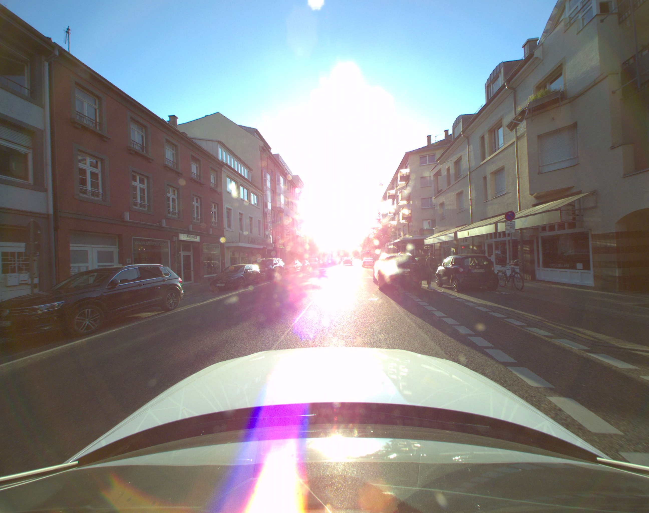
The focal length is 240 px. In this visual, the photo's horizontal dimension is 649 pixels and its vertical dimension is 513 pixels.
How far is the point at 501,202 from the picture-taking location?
1448 cm

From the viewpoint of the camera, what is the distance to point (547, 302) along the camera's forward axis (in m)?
7.39

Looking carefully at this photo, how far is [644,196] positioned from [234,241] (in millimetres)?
22408

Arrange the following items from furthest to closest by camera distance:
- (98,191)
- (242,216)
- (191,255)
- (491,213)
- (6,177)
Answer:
(242,216) > (191,255) > (491,213) > (98,191) > (6,177)

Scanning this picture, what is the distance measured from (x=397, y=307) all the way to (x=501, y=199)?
12.1m

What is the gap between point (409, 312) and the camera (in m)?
6.56

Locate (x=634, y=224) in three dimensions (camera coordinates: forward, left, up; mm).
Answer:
(8556, -10769, 1068)

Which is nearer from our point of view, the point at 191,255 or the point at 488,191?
the point at 488,191

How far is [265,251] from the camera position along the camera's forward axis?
81.6ft

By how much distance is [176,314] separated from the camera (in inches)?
298

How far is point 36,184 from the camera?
871 cm

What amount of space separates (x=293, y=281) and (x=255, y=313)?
976 centimetres

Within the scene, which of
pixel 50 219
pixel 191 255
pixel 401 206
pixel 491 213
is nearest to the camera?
pixel 50 219

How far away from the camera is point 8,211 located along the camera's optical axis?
7791mm

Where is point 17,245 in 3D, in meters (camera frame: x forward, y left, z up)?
(8.12, 10.41, 0.33)

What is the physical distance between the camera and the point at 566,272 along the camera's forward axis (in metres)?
10.7

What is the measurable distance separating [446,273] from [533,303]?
3.85 meters

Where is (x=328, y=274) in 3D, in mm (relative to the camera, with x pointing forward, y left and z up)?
(21006, 70, -1688)

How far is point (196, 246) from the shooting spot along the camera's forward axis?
17526 mm

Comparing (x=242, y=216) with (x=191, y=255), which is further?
(x=242, y=216)

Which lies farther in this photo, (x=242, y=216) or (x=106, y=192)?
(x=242, y=216)

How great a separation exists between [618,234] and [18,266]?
67.4 ft

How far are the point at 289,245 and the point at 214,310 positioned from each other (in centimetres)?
3523
